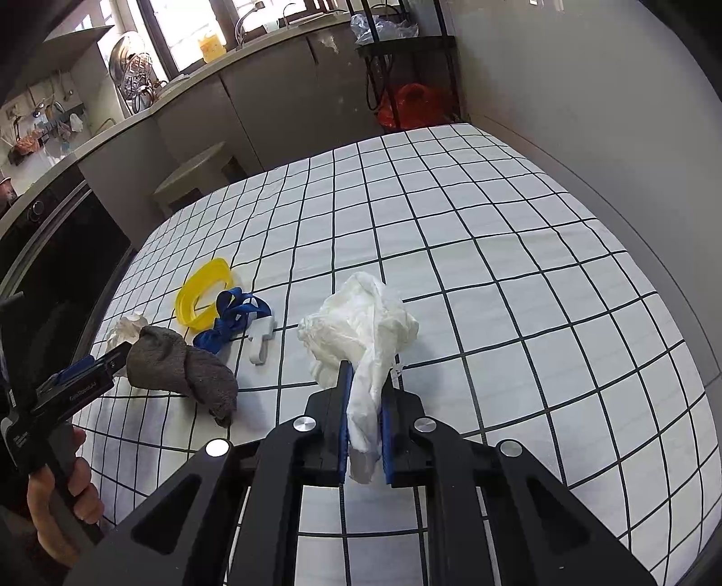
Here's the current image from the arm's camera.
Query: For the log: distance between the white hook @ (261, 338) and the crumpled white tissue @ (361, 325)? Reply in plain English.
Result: They're about 10.0 cm apart.
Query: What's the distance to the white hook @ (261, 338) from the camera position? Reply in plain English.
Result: The camera is 18.9 cm from the white hook @ (261, 338).
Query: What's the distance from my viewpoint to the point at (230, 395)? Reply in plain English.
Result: About 13.6 cm from the camera.
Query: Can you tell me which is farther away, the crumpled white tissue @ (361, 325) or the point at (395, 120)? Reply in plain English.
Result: The point at (395, 120) is further away.
